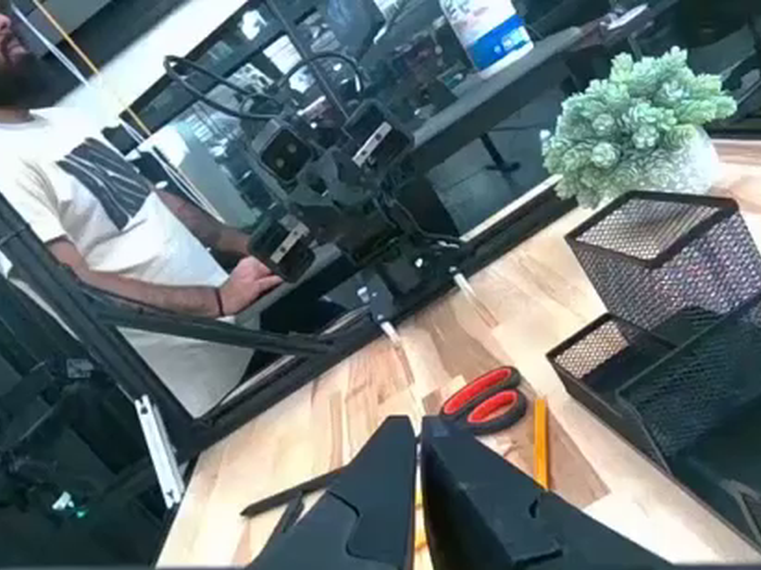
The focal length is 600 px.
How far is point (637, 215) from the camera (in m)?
0.372
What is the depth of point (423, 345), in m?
0.604
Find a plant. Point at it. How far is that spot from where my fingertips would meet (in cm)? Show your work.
Where the fingertips would meet: pixel (424, 435), depth ≈ 10.9 cm
Plant: pixel (628, 123), depth ≈ 52.8 cm
Forward = object depth − fingertip depth = 52.8 − 10.9 = 41.9 cm
Right of the fingertips ≈ 22.1 cm
Down from the fingertips ≈ -20.4 cm
Distance = √(forward² + right² + down²) = √(41.9² + 22.1² + (-20.4)²) = 51.6 cm
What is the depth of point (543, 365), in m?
0.446
